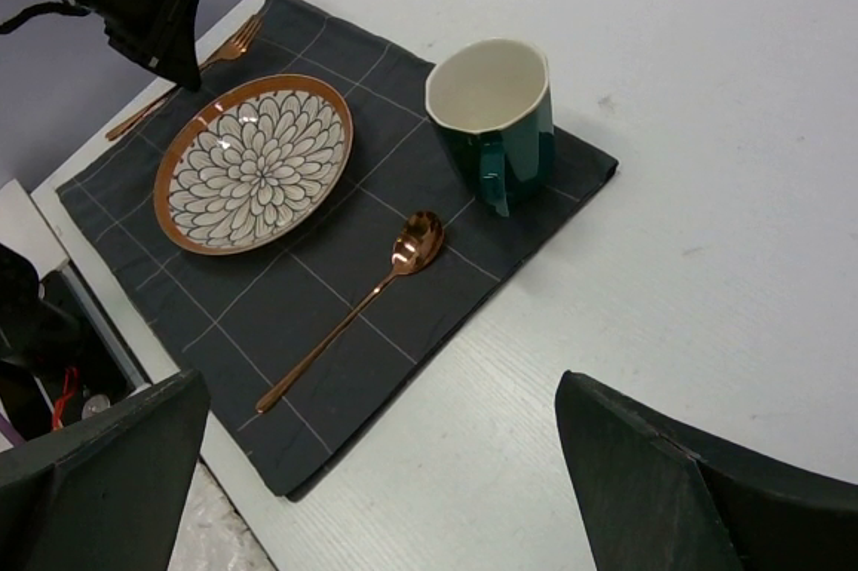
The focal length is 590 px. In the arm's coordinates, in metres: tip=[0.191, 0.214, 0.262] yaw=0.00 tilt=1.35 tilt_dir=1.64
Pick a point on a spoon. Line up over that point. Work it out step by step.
Spoon: pixel (417, 245)
Spot straight below the gripper: (513, 513)
Gap right in the image ≈ -0.050 m
Gap up in the image ≈ 0.197 m
Image right, in the arm's axes = (cos(yaw), sin(yaw)) = (cos(0.00), sin(0.00)) = (1.000, 0.000)
Image up, in the arm's axes = (-sin(yaw), cos(yaw)) = (0.000, 1.000)
Move = gap right × image right + gap up × image up = -0.050 × (1.000, 0.000) + 0.197 × (0.000, 1.000) = (-0.050, 0.197) m
Goal = tip + move = (0.191, 0.214) + (-0.050, 0.197) = (0.141, 0.411) m
Length of the move = √((-0.050)² + 0.197²) = 0.203 m
Lined up before the move (within 0.02 m)? 0.203 ≥ 0.02, so no
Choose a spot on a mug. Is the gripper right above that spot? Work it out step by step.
Mug: pixel (490, 92)
Spot straight below the gripper: (513, 513)
Gap right in the image ≈ 0.024 m, after correcting for the viewing angle (in raw pixels, the point is left of the landing spot)
Gap up in the image ≈ 0.267 m
Image right, in the arm's axes = (cos(yaw), sin(yaw)) = (cos(0.00), sin(0.00)) = (1.000, 0.000)
Image up, in the arm's axes = (-sin(yaw), cos(yaw)) = (0.000, 1.000)
Move = gap right × image right + gap up × image up = 0.024 × (1.000, 0.000) + 0.267 × (0.000, 1.000) = (0.024, 0.267) m
Goal = tip + move = (0.191, 0.214) + (0.024, 0.267) = (0.215, 0.481) m
Length of the move = √(0.024² + 0.267²) = 0.268 m
Lined up (within 0.02 m)? 0.268 ≥ 0.02, so no
